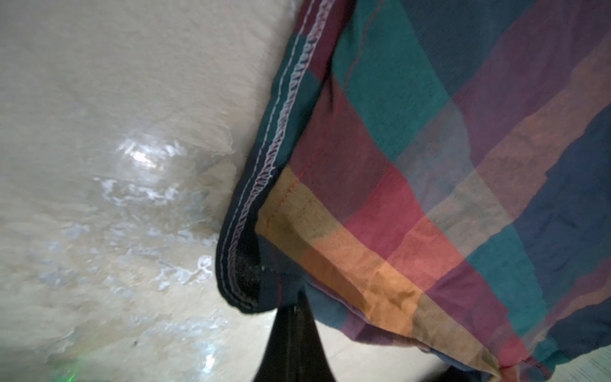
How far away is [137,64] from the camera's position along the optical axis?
0.067 meters

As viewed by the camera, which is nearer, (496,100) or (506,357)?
(496,100)

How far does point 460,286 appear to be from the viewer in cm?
16.4

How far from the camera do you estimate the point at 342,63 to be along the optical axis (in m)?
0.079

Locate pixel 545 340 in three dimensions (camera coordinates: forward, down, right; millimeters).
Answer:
(259, 176, 305)

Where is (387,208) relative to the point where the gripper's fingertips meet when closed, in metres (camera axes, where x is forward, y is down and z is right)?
(0.019, -0.039, 0.051)

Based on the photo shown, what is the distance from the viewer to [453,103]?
9.8 cm

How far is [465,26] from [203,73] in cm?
10.3

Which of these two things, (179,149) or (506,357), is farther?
(506,357)

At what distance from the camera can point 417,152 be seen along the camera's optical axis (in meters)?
0.104

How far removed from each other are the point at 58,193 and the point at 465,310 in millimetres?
270

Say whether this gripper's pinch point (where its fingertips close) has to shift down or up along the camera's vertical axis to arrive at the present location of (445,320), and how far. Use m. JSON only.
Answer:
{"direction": "down", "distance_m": 0.053}

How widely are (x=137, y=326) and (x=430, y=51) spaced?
17.8 centimetres

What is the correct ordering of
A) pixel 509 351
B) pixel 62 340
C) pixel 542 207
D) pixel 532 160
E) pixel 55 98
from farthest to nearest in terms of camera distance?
pixel 509 351, pixel 542 207, pixel 532 160, pixel 62 340, pixel 55 98

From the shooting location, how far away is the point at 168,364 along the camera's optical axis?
12.2cm

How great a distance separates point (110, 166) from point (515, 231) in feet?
0.799

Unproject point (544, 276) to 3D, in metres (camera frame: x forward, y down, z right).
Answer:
(0.195, 0.079, 0.229)

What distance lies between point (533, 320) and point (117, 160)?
37.8cm

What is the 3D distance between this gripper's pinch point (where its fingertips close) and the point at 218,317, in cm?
5.1

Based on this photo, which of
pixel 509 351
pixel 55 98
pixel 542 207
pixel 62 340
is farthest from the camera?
pixel 509 351

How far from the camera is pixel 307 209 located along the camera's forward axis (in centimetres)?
10.1

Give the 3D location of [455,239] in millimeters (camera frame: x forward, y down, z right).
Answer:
(141, 34, 107)

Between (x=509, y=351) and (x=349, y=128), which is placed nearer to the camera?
(x=349, y=128)

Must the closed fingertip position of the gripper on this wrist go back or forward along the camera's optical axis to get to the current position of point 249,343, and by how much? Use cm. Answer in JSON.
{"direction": "forward", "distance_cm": 4.0}

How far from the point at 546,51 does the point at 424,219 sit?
0.302ft

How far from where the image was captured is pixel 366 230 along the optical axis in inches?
4.56

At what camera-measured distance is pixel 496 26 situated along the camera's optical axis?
0.089 m
